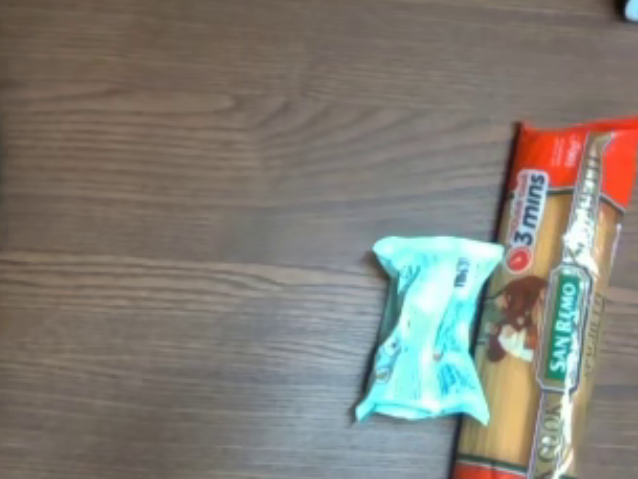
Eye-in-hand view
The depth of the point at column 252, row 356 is 18 inches.
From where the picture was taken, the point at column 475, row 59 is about 20 inches away.
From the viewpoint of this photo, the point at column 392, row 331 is 17 inches away.
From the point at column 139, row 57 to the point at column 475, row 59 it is 10 inches.
